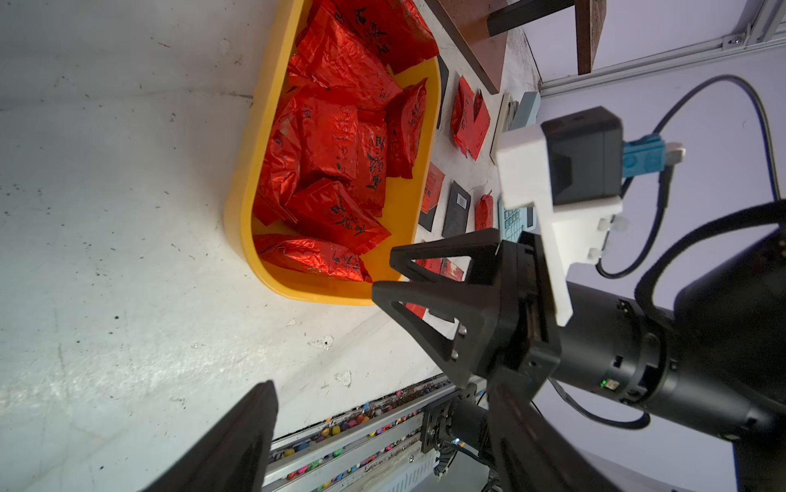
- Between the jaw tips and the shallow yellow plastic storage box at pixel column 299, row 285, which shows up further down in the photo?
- the jaw tips
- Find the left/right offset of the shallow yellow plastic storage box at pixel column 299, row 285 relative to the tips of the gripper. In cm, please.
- 6 centimeters left
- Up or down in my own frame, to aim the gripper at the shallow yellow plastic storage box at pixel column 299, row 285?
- down
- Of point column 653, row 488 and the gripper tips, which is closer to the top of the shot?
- the gripper tips
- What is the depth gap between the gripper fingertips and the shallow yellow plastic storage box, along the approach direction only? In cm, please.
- approximately 9 centimeters
